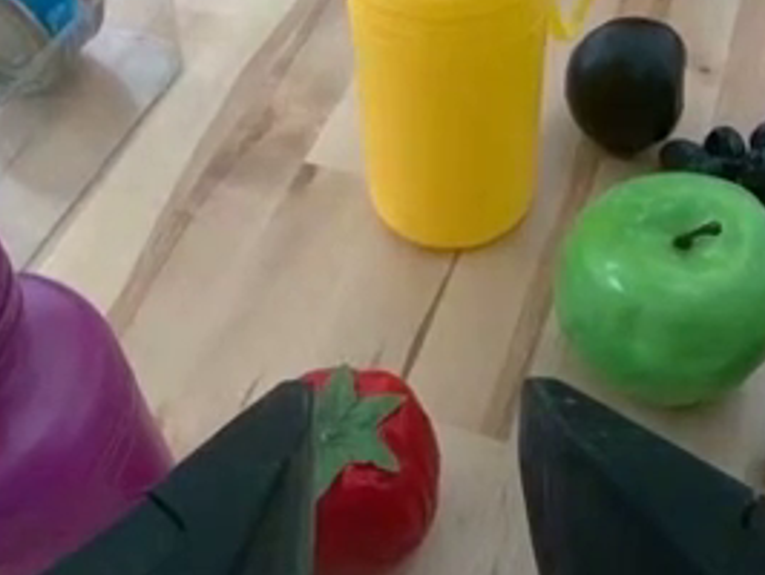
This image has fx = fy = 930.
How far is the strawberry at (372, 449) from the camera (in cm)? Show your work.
Actual size ≈ 6.2 cm
Edge pixels: (368, 369), (380, 573)
Size in the image = √((380 − 368)² + (573 − 369)²) = 204 px
Depth = focal length × actual size ÷ size in the image = 930 × 6.2 ÷ 204 = 28.3 cm
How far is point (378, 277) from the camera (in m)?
0.397
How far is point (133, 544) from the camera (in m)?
0.066
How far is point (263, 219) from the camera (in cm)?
42.4
